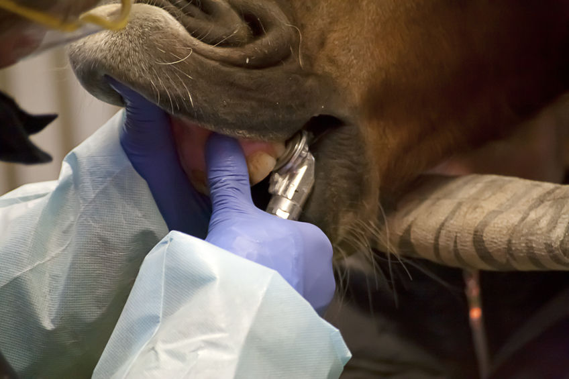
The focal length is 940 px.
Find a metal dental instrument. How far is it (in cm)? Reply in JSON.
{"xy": [292, 179], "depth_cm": 68.8}
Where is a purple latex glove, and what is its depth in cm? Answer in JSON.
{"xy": [264, 228], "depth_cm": 61.5}
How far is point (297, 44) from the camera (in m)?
0.686
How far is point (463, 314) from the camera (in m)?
0.909
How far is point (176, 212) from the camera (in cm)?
71.0
